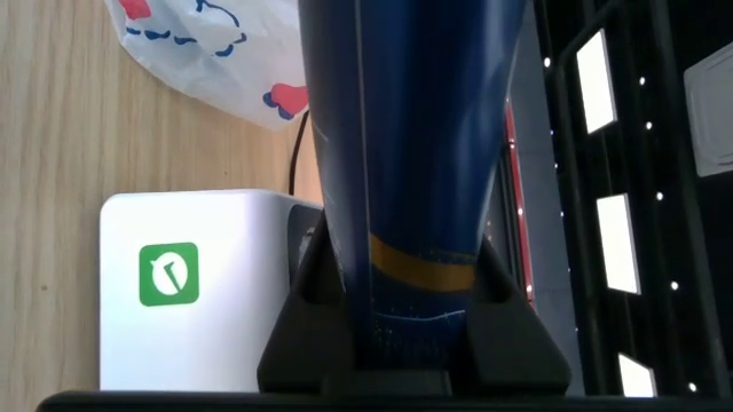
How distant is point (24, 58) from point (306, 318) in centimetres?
9.7

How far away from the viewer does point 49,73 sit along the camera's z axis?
100 millimetres

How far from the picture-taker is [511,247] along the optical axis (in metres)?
1.864

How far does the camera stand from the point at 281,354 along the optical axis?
0.222 feet

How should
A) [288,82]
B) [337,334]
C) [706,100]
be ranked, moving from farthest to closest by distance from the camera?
[706,100]
[288,82]
[337,334]

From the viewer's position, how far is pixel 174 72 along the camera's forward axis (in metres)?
0.149

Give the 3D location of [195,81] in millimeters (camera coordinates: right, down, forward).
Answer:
(-72, -53, 157)

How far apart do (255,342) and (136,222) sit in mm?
49

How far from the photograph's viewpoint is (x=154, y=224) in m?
0.106

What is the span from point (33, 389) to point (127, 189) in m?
0.062

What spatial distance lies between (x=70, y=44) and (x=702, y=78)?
10.317 feet

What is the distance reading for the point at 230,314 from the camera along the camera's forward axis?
0.103 meters

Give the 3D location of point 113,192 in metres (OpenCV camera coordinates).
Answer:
(-0.080, -0.004, 0.118)

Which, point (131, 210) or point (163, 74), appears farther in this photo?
point (163, 74)

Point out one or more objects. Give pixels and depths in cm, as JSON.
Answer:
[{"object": "white box-shaped scanner", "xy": [195, 292], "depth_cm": 10.4}]

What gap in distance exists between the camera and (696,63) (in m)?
2.305

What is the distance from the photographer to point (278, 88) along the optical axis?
17.6 cm

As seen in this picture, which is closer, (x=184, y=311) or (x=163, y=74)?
(x=184, y=311)
